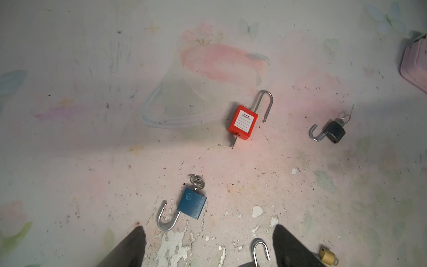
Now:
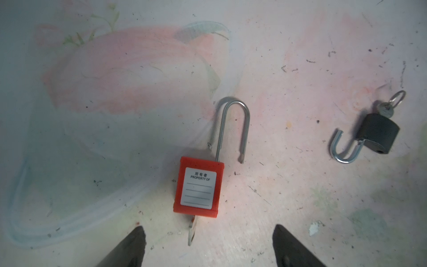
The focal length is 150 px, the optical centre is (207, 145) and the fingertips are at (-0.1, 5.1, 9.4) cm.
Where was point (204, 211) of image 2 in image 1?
[244, 133]
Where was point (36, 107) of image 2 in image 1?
[174, 63]
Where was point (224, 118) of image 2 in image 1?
[260, 98]
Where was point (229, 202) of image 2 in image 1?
[253, 140]
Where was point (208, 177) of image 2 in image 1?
[249, 118]
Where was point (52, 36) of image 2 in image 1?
[190, 36]
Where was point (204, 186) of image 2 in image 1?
[246, 121]
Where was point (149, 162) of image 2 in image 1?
[219, 106]
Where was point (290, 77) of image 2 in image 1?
[295, 92]
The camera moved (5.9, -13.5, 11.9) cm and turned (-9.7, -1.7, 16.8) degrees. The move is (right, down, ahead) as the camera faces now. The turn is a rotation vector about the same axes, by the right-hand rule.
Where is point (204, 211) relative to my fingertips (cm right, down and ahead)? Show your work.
Same point in image 1: (244, 133)
Lens distortion: small
Corrected for the turn = (244, 133) rotated by (9.7, 1.7, -16.8) degrees = (241, 96)
Parallax in y = 96 - 211 = -115 px
Pixels from centre = 96 - 145 = -49 px
Depth = (focal length · move down - pixels from centre · move ahead) / parallax = (150 · (-13.5) - (-49) · 11.9) / (-115) = (-2025 - (-583.1)) / (-115) = -1441.9 / (-115) = 12.5 cm
Right of the camera ≈ -0.3 cm
Down from the camera ≈ 5.1 cm
From the fingertips = (right, down, depth) - fingertips = (-0.3, 5.1, 12.5) - (-0.1, 5.1, 9.4) = (-0.2, 0.0, 3.1) cm
Between the fingers? no
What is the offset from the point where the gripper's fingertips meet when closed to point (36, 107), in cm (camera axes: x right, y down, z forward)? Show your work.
Same point in image 1: (174, 63)
Lens distortion: small
Corrected for the turn = (174, 63) rotated by (9.7, 1.7, -16.8) degrees = (147, 42)
Parallax in x = 147 - 36 = 111 px
Pixels from centre = 147 - 207 = -60 px
Depth = (focal length · move right - pixels from centre · move ahead) / parallax = (150 · 5.9 - (-60) · 11.9) / 111 = (885 - (-714)) / 111 = 1599 / 111 = 14.4 cm
Right of the camera = (x - centre x) · depth / focal length = (36 - 207) · 14.4 / 150 = -16.4 cm
Down from the camera = (y - centre y) · depth / focal length = (107 - 145) · 14.4 / 150 = -3.6 cm
From the fingertips = (right, down, depth) - fingertips = (-16.4, -3.6, 14.4) - (-0.1, 5.1, 9.4) = (-16.3, -8.7, 5.0) cm
Between the fingers? no
